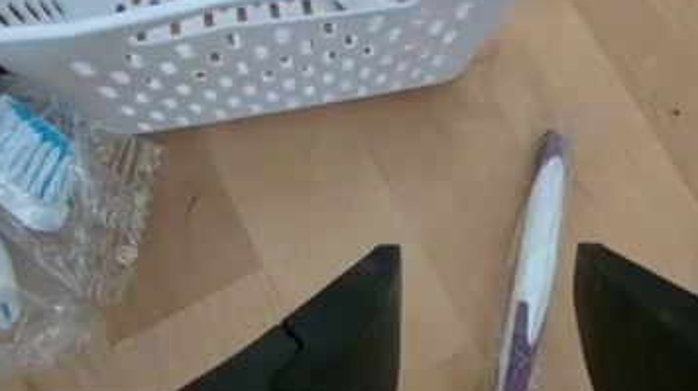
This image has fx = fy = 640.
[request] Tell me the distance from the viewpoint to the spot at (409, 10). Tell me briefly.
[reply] About 14.3 cm from the camera.
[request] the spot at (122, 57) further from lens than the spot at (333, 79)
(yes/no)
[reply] No
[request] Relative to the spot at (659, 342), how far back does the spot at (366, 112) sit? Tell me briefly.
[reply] My estimate is 14.1 cm.
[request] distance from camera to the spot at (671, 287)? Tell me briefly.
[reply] About 8.2 cm from the camera.
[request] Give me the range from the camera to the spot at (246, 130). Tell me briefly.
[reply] About 21.0 cm from the camera.
